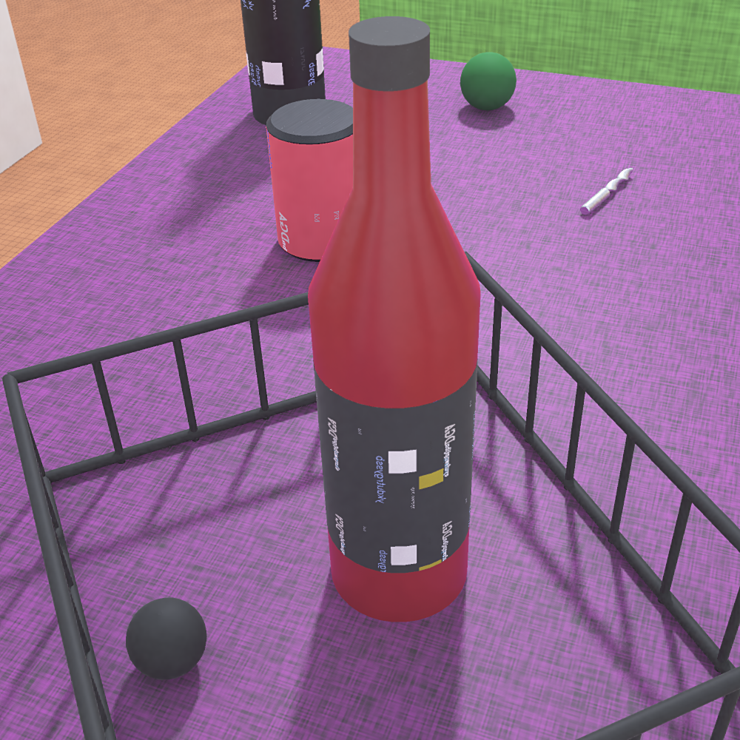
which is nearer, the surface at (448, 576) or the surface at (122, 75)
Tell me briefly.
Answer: Pretty sure it's the surface at (448, 576).
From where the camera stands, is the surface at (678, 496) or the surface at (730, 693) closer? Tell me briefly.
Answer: The surface at (730, 693) is in front.
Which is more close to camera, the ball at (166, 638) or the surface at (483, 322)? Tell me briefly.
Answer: The ball at (166, 638) is closer.
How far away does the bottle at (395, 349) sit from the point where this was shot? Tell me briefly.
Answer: It's about 40.8cm away.
